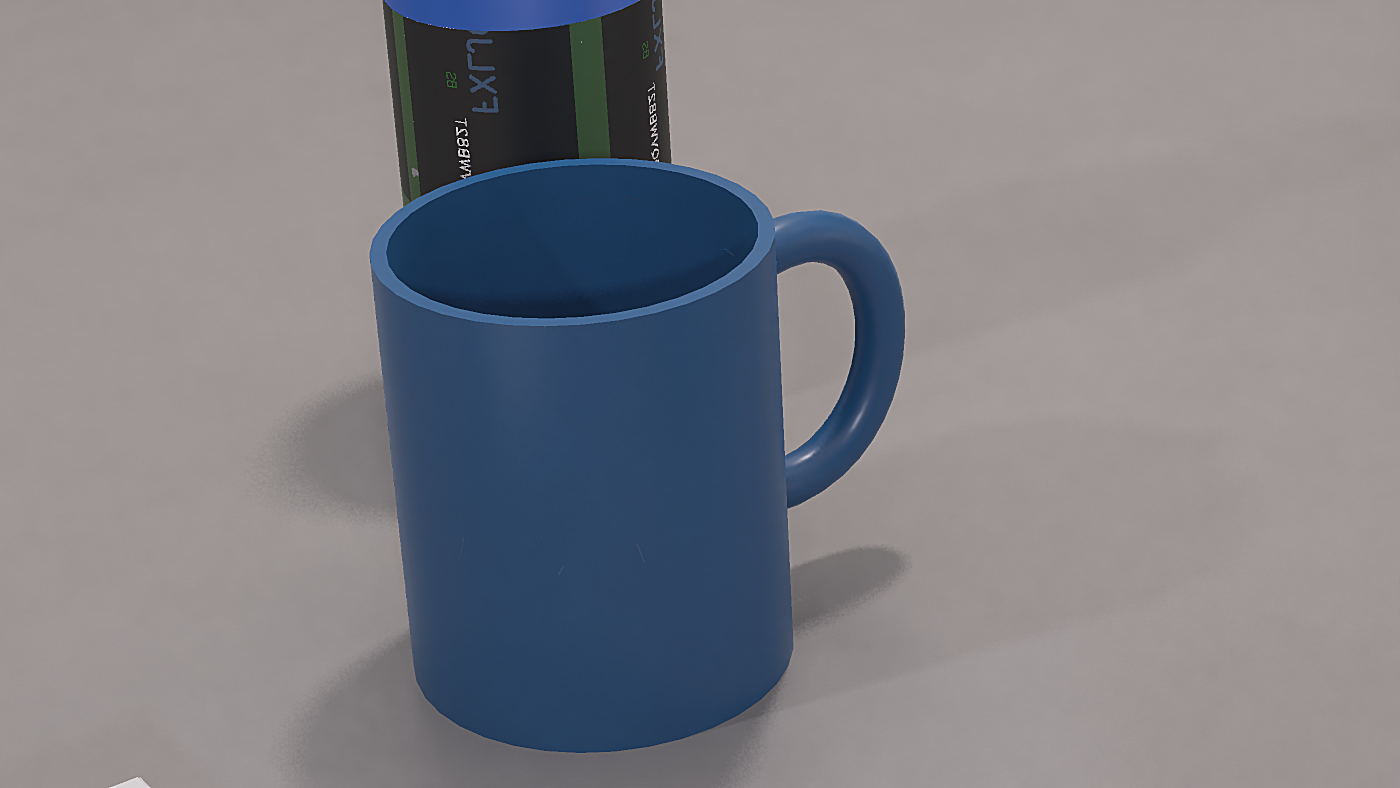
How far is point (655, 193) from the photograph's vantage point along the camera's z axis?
23.78 inches

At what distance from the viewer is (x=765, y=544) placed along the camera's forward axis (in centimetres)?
58.4

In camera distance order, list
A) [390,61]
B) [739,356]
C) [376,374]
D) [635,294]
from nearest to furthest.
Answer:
1. [739,356]
2. [635,294]
3. [390,61]
4. [376,374]

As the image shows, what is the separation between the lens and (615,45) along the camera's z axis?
64.7 centimetres

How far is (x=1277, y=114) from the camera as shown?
0.833 m

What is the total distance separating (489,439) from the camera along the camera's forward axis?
0.556 m

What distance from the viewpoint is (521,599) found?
569mm

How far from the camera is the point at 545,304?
0.617m

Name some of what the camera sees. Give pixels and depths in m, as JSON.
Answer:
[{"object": "mug", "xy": [607, 442], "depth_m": 0.554}]

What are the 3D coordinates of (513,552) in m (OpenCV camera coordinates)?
(-0.033, 0.028, 0.565)

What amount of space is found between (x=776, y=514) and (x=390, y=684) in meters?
0.082

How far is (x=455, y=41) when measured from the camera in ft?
2.105

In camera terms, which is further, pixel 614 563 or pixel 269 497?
pixel 269 497

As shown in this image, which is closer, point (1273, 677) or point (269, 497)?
point (1273, 677)

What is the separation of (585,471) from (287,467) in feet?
0.484

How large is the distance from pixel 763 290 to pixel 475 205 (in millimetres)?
67

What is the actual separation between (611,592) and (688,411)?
1.42 inches

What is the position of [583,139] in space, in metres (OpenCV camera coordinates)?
(-0.024, -0.052, 0.651)
